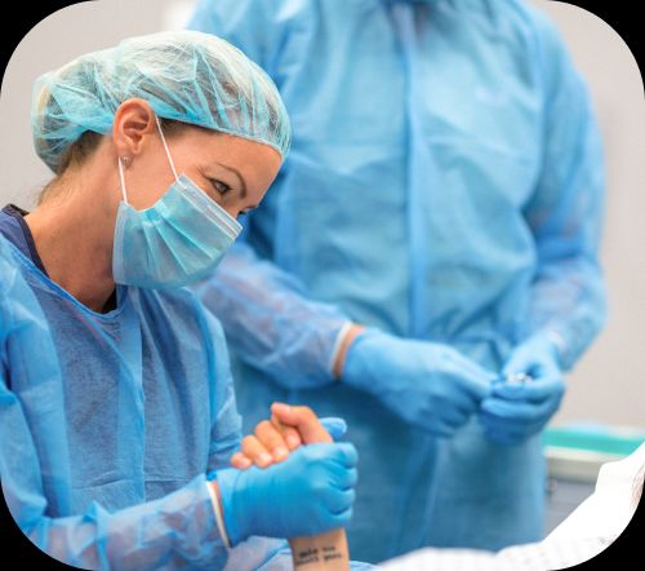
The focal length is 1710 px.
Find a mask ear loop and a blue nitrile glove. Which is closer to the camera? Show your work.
Mask ear loop: at (167, 147), depth ≈ 176.3 cm
Blue nitrile glove: at (417, 380), depth ≈ 216.2 cm
Depths: 176.3 < 216.2
Answer: mask ear loop
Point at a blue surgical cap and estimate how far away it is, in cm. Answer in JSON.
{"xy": [165, 87], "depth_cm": 174.9}
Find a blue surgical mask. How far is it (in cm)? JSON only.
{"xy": [170, 235], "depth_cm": 179.2}
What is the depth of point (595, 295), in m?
2.298
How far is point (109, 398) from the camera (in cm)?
179.9
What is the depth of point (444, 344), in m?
2.248
